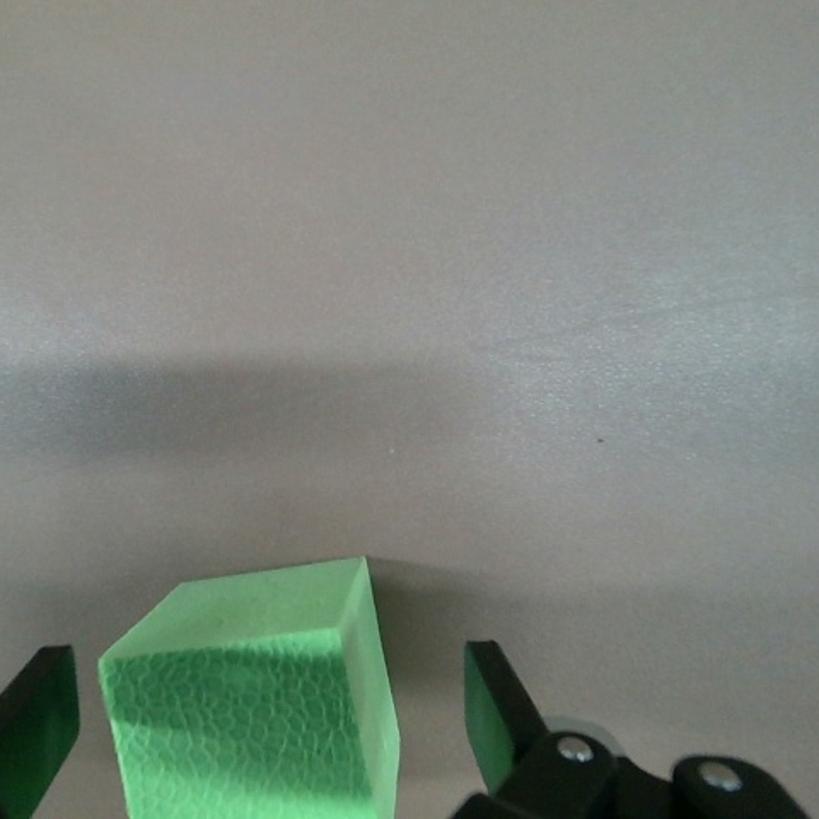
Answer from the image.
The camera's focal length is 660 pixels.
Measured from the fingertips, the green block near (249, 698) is 0.017 meters away.
